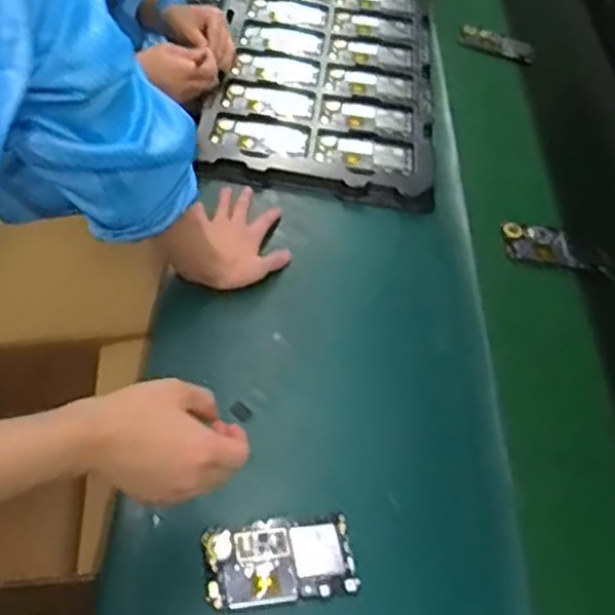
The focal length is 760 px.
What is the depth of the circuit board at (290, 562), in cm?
65.0
